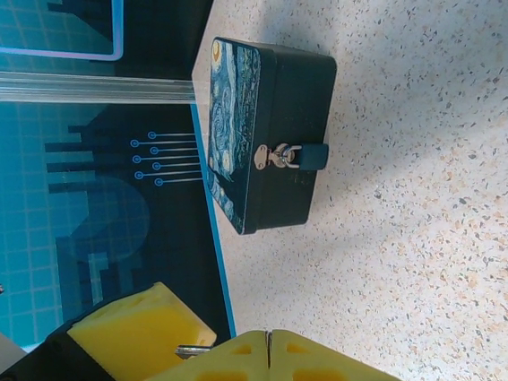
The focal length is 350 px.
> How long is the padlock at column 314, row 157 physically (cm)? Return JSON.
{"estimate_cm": 4.6}
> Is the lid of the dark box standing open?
No, it's closed.
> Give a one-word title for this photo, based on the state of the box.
Locked
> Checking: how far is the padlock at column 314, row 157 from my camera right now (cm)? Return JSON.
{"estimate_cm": 32.4}
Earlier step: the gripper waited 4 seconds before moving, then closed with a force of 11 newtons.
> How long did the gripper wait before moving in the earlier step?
It waited 4 seconds before moving.
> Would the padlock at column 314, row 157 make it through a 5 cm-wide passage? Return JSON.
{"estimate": true}
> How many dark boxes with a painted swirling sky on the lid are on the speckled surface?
Just one.
